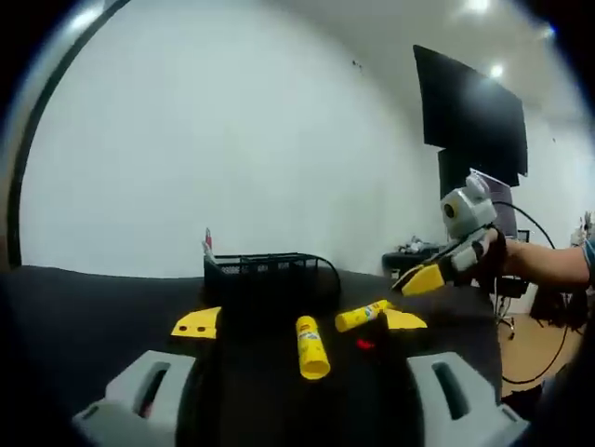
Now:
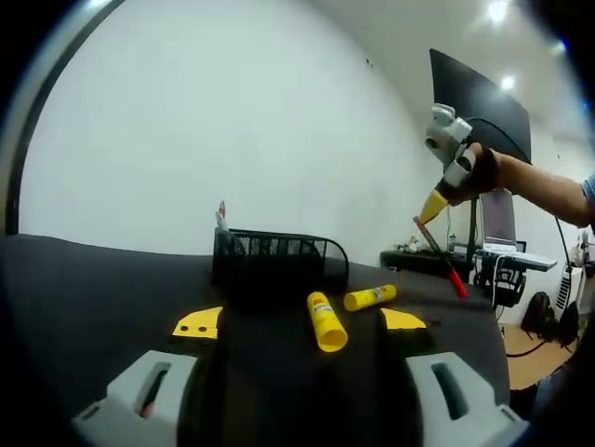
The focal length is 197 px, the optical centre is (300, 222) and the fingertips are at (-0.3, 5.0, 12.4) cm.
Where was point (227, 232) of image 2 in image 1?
[214, 262]
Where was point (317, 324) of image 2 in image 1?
[301, 352]
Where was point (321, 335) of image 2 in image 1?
[304, 364]
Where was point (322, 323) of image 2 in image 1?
[305, 352]
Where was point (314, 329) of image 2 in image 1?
[298, 355]
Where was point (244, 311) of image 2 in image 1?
[234, 336]
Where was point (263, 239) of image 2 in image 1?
[252, 265]
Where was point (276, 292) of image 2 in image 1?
[269, 314]
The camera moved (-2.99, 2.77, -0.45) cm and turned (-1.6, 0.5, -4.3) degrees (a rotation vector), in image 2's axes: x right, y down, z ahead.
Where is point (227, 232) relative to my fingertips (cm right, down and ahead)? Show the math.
Same point in image 1: (214, 262)
Lens distortion: too large to triangulate
Depth ≈ 28.9 cm
Right of the camera ≈ -11.3 cm
Down from the camera ≈ 1.5 cm
From the fingertips = (right, down, depth) − fingertips = (-11.3, 1.5, 28.9) − (-0.3, 5.0, 12.4) = (-11.0, -3.5, 16.5) cm
Between the fingers? no
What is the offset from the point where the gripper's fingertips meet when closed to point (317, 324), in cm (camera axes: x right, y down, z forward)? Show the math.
Same point in image 1: (301, 352)
Lens distortion: too large to triangulate
Depth ≈ 19.0 cm
Right of the camera ≈ 1.8 cm
Down from the camera ≈ 10.8 cm
From the fingertips = (right, down, depth) − fingertips = (1.8, 10.8, 19.0) − (-0.3, 5.0, 12.4) = (2.1, 5.8, 6.6) cm
Between the fingers? no
